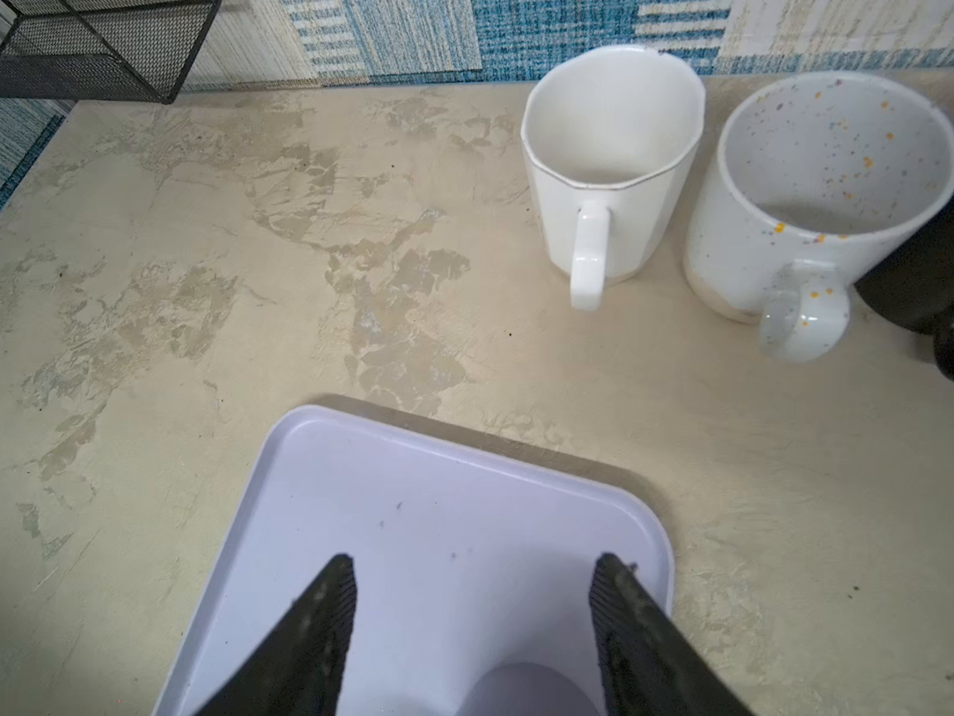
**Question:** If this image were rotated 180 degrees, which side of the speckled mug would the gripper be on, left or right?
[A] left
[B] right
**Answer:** B

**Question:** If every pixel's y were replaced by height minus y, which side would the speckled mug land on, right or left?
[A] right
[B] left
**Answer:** A

